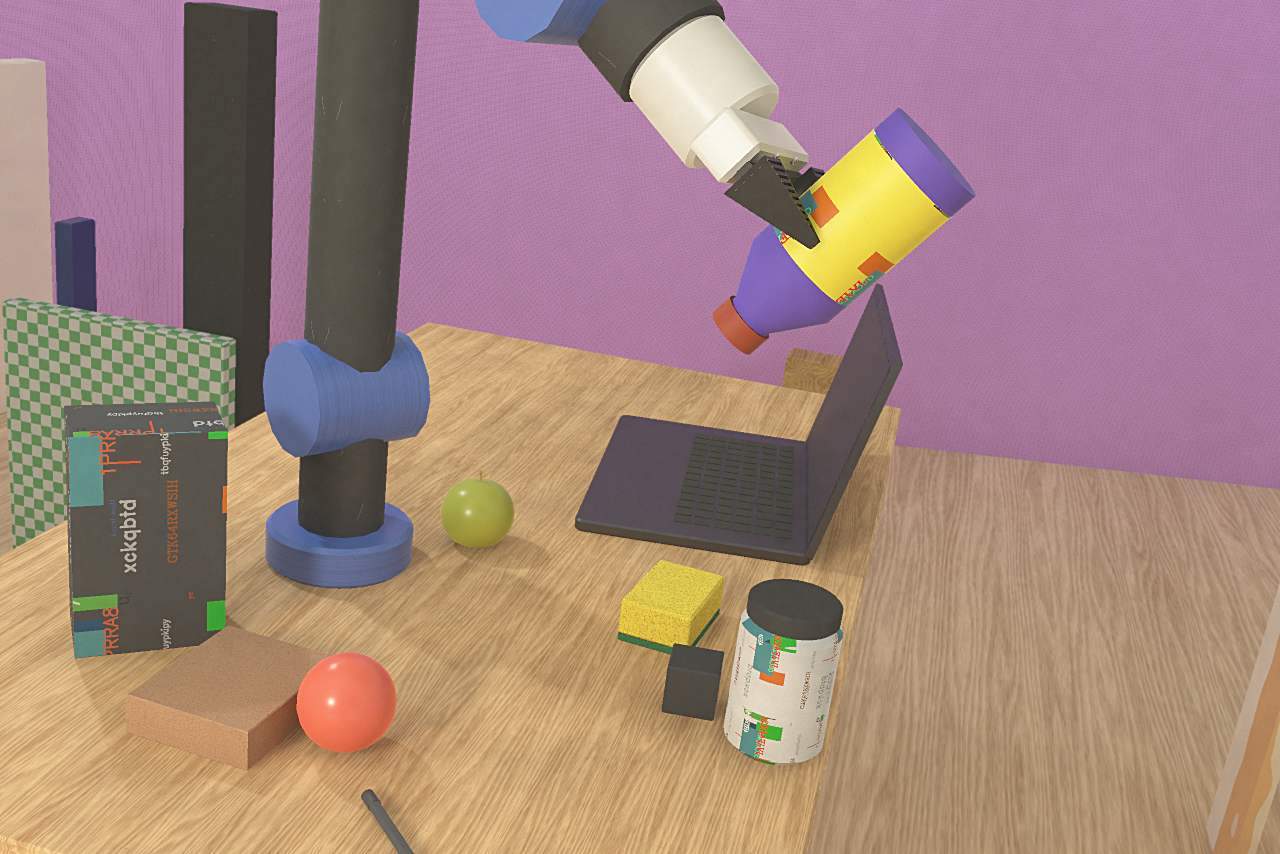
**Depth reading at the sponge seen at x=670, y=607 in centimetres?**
101.0 centimetres

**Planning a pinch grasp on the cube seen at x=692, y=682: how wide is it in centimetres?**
3.6 centimetres

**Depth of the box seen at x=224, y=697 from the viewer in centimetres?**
83.4 centimetres

